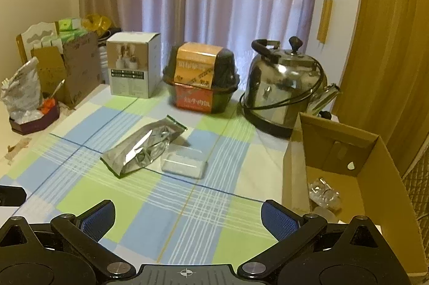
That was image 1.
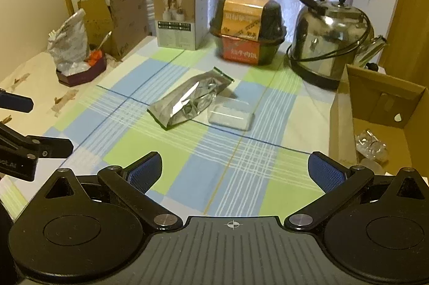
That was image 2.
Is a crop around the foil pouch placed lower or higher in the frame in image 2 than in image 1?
higher
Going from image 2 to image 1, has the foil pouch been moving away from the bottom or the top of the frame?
the top
